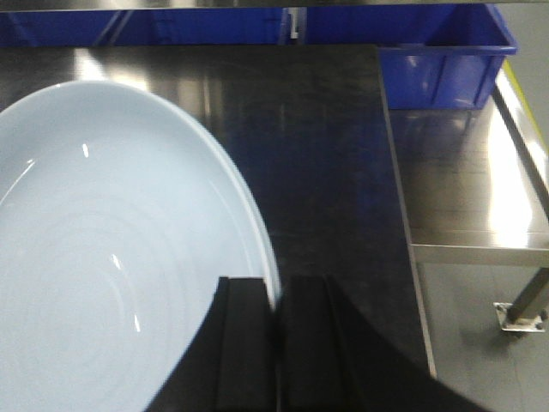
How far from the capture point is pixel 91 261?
0.165 metres

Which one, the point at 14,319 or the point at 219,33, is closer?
the point at 14,319

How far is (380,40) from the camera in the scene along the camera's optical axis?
1229 mm

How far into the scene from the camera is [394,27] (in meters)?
1.234

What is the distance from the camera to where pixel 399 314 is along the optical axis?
266 mm

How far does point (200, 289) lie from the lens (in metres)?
0.148

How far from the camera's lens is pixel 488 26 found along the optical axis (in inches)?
41.83

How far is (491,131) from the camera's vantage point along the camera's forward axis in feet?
3.365

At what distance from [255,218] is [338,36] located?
1.175m

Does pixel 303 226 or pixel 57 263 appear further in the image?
pixel 303 226

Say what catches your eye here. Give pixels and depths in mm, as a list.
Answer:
- steel side ledge (472,188): 902 mm

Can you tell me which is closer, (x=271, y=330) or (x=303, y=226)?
(x=271, y=330)

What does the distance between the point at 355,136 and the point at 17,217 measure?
28.3cm

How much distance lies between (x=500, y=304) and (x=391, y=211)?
0.906 m

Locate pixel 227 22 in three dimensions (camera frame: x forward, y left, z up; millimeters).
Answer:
(1025, 114, 410)

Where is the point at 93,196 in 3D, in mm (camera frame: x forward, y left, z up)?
(170, 73, -1)

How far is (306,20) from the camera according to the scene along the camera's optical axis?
103.7 centimetres

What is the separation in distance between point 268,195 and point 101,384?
0.209 metres
